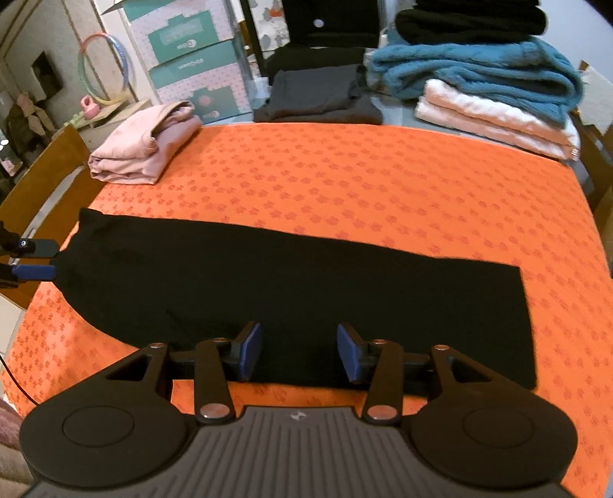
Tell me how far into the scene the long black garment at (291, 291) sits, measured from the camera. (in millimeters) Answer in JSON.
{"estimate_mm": 243}
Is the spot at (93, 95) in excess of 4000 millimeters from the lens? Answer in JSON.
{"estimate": false}
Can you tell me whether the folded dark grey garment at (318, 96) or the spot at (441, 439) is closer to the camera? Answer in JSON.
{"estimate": "spot at (441, 439)"}
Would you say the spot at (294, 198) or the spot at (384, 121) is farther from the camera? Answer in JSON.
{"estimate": "spot at (384, 121)"}
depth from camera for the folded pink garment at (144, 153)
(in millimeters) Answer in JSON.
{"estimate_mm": 362}
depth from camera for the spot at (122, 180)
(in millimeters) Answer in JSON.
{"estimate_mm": 412}
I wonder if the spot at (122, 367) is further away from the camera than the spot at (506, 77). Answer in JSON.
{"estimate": false}
